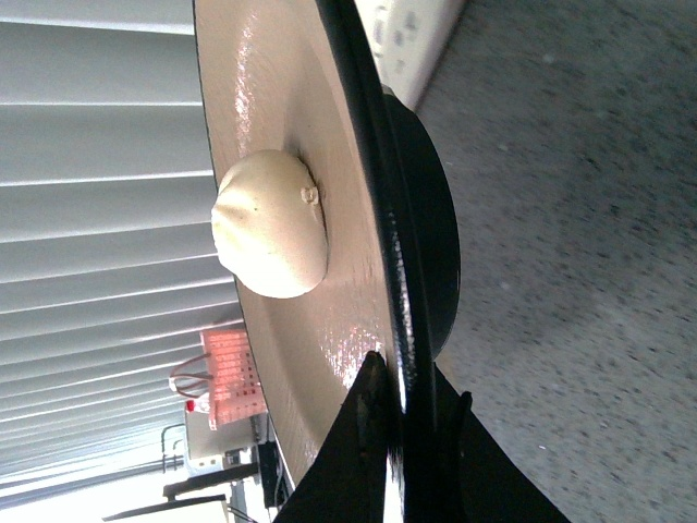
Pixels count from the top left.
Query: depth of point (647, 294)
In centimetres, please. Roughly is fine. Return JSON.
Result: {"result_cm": 15}
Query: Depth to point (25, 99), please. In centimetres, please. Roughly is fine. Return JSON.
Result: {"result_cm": 55}
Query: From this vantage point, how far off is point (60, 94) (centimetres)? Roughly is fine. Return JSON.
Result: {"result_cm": 55}
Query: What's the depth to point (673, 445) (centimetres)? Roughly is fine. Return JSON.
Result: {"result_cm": 15}
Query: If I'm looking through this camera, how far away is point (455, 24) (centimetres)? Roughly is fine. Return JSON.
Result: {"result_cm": 24}
